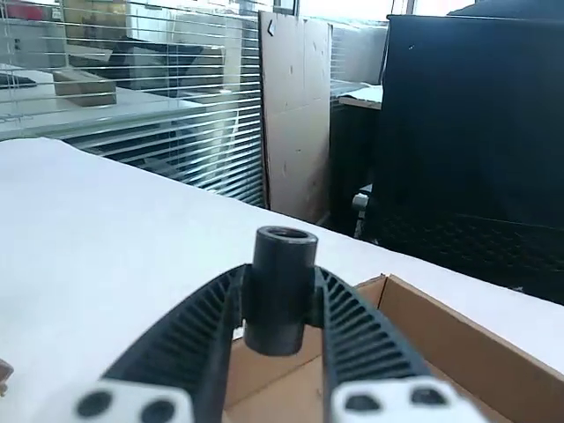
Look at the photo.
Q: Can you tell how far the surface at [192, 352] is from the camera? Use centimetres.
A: roughly 9.0 cm
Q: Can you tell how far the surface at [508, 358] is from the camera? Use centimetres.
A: roughly 19.9 cm
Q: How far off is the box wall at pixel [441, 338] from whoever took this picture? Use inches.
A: roughly 8.9 in
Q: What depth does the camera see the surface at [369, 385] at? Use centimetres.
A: roughly 7.8 cm
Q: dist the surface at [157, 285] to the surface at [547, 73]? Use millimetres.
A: roughly 518 mm
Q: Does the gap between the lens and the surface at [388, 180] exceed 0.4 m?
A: yes
